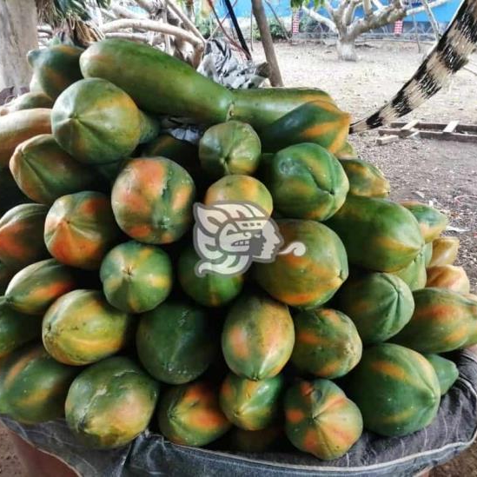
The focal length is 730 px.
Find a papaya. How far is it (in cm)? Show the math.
Pixel: (155, 80)
Opposite edges: (86, 50), (228, 111)
Size in pixels = √((228 − 86)² + (111 − 50)²) = 155 px
Physical size ≈ 28.8 cm
Distance = focal length × physical size ÷ size in pixels = 730 × 28.8 ÷ 155 = 135.6 cm
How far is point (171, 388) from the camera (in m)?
1.257
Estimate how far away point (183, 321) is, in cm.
123.5
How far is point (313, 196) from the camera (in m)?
1.242
